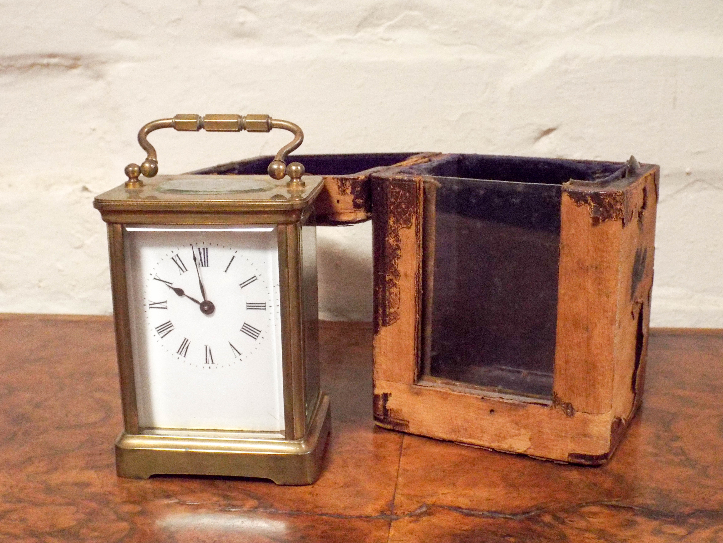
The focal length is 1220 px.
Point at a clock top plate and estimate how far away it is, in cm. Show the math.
Position in the image: (210, 193)
Edge pixels: (95, 198), (319, 191)
Size in the image = sqrt((319 - 95)**2 + (198 - 191)**2) = 224 px
True size ~ 8.9 cm
Depth = focal length * true size / size in the image = 1220 * 8.9 / 224 = 48.5 cm
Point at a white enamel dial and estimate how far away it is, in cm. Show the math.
Position in the image: (207, 326)
Edge pixels: (194, 226), (220, 429)
Size in the image = sqrt((220 - 194)**2 + (429 - 226)**2) = 205 px
True size ~ 8.4 cm
Depth = focal length * true size / size in the image = 1220 * 8.4 / 205 = 50.0 cm
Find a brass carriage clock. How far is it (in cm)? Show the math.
Position in the image: (218, 315)
Edge pixels: (204, 118), (227, 474)
Size in the image = sqrt((227 - 204)**2 + (474 - 118)**2) = 357 px
True size ~ 14.6 cm
Depth = focal length * true size / size in the image = 1220 * 14.6 / 357 = 49.9 cm
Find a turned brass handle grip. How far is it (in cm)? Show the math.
Position in the image: (219, 126)
Edge pixels: (138, 142), (303, 139)
Size in the image = sqrt((303 - 138)**2 + (142 - 139)**2) = 165 px
True size ~ 6.8 cm
Depth = focal length * true size / size in the image = 1220 * 6.8 / 165 = 50.3 cm
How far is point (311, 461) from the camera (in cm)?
50.0
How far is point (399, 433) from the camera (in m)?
0.548
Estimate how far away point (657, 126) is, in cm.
67.4
